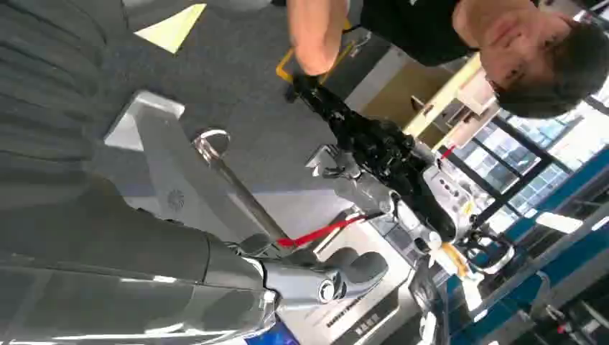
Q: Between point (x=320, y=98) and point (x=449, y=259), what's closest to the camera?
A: point (x=449, y=259)
